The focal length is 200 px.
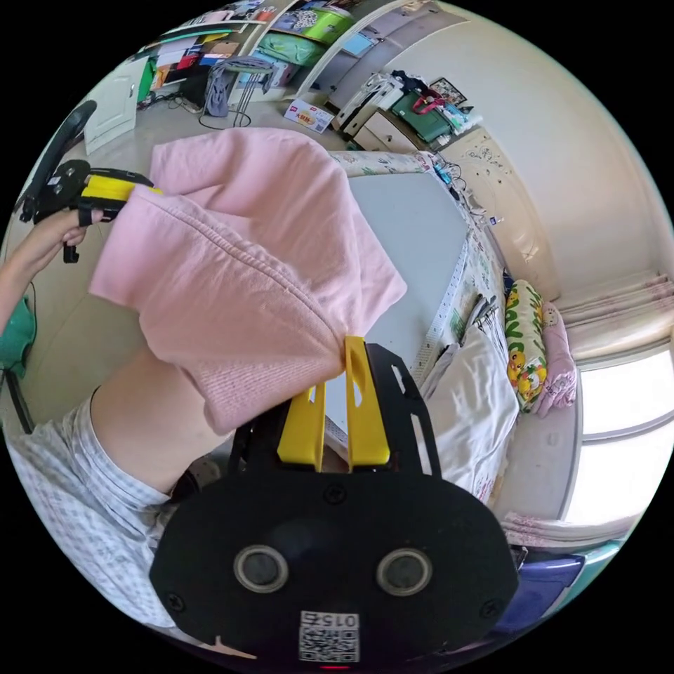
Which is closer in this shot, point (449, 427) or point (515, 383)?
point (449, 427)

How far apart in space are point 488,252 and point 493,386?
1.704 metres

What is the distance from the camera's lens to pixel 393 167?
0.785 metres

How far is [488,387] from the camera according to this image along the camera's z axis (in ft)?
1.559

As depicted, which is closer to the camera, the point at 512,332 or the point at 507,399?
the point at 507,399

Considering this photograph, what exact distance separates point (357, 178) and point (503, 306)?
5.562 feet

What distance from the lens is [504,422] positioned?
0.467 metres

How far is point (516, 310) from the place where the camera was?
1318 mm

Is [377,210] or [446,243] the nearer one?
[377,210]

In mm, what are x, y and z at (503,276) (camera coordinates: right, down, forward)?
(1805, -744, 1701)

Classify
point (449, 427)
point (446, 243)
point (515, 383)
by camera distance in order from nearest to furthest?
point (449, 427)
point (446, 243)
point (515, 383)

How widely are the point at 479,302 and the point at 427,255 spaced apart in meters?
0.440

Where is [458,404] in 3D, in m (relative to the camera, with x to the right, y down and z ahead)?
(0.305, 0.159, 0.453)

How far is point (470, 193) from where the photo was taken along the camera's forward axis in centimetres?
143.3

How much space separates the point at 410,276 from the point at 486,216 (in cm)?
187.7

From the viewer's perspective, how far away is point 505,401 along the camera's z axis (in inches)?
19.23

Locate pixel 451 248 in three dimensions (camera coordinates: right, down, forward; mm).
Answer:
(582, -496, 887)

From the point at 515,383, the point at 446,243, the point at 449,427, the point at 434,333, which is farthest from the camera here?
the point at 515,383

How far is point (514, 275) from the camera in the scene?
194.6cm

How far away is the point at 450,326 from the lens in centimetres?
69.7

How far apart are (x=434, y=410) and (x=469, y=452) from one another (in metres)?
0.164

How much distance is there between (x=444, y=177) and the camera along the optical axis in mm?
1260

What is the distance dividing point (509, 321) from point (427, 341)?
54.57 inches
